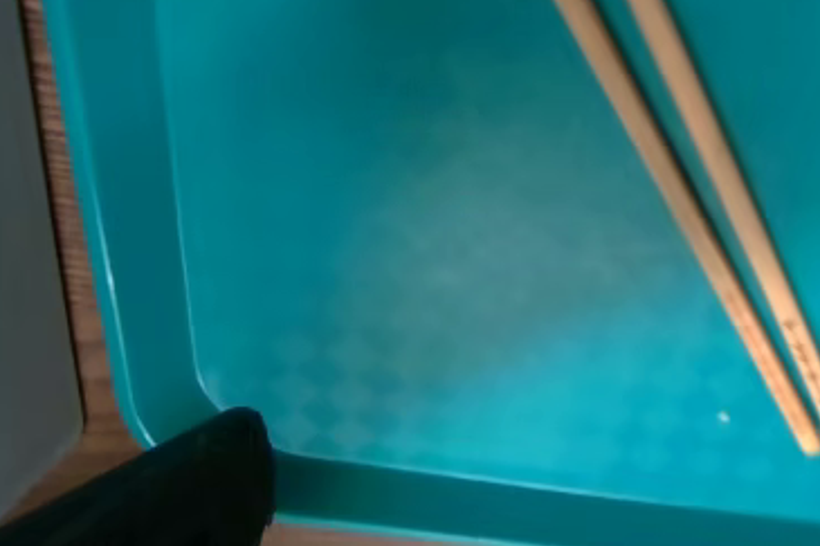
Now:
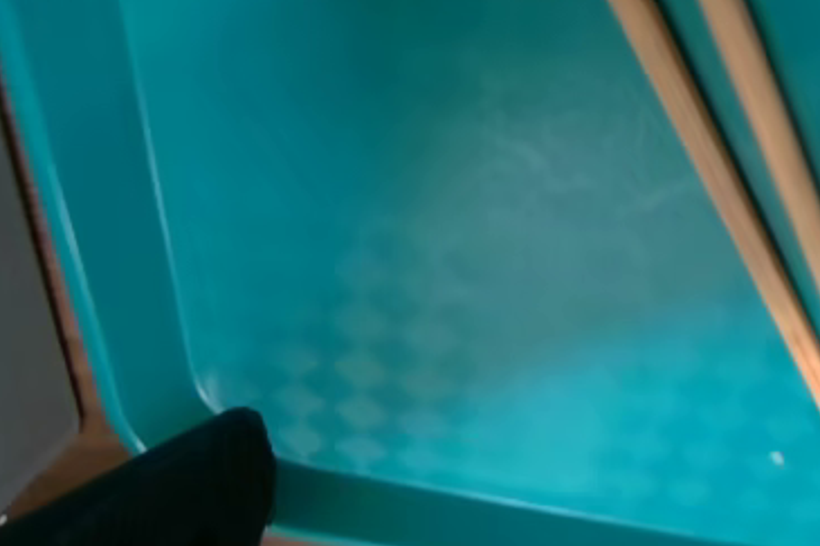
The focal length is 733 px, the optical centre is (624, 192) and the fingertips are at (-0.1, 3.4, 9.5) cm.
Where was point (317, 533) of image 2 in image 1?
[310, 517]
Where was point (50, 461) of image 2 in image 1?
[56, 462]
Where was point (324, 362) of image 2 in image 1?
[319, 351]
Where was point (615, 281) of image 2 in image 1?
[576, 261]
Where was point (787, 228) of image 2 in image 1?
[716, 201]
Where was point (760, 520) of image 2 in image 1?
[714, 480]
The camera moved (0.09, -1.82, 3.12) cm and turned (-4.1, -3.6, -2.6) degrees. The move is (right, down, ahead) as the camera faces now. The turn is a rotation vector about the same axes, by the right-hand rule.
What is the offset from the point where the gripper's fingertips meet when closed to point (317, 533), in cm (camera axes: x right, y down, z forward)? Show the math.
In image 1: (310, 517)
Lens distortion: small
Corrected for the turn = (310, 517) rotated by (4.1, 3.6, 2.6) degrees = (358, 436)
Shift in y = 436 - 533 = -97 px
Pixels from centre = 436 - 192 = 244 px
Depth = (focal length × move down - pixels from centre × move ahead) / shift = (733 × (-1.82) - 244 × 3.12) / (-97) = (-1334.06 - 761.28) / (-97) = -2095.34 / (-97) = 21.6 cm
Right of the camera = (x - centre x) × depth / focal length = (317 - 624) × 21.6 / 733 = -9.0 cm
Down from the camera = (y - centre y) × depth / focal length = (533 - 192) × 21.6 / 733 = 10.0 cm
From the fingertips = (right, down, depth) - fingertips = (-9.0, 10.0, 21.6) - (-0.1, 3.4, 9.5) = (-8.9, 6.6, 12.1) cm
Is that point where the fingertips would close? no
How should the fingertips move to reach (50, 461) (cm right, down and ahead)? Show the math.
In image 1: (56, 462)
Lens distortion: small
Corrected for the turn = (56, 462) rotated by (4.1, 3.6, 2.6) degrees = (128, 370)
Shift in y = 370 - 461 = -91 px
Pixels from centre = 370 - 192 = 178 px
Depth = (focal length × move down - pixels from centre × move ahead) / shift = (733 × (-1.82) - 178 × 3.12) / (-91) = (-1334.06 - 555.36) / (-91) = -1889.42 / (-91) = 20.8 cm
Right of the camera ≈ -16.6 cm
Down from the camera ≈ 7.7 cm
From the fingertips = (right, down, depth) - fingertips = (-16.6, 7.7, 20.8) - (-0.1, 3.4, 9.5) = (-16.5, 4.3, 11.3) cm
Is that point where the fingertips would close? no
